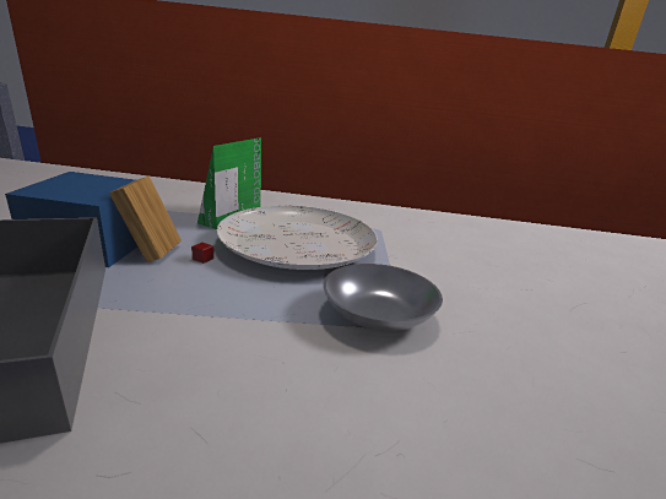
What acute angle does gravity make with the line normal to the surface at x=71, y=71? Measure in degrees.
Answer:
90
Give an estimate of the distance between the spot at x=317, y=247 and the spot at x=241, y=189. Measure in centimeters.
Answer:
15.3
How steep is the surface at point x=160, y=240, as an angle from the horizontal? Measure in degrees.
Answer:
67
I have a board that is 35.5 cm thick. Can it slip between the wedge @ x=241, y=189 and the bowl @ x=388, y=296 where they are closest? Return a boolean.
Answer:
False
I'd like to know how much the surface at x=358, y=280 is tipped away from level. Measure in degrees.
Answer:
48
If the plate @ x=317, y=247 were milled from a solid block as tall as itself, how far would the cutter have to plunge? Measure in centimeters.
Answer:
1.7
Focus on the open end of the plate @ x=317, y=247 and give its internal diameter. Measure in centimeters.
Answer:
20.3
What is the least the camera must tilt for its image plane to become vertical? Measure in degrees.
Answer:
23
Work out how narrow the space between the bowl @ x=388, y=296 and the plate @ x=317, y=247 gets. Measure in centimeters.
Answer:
2.4
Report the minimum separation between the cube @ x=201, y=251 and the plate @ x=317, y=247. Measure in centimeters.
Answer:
1.1
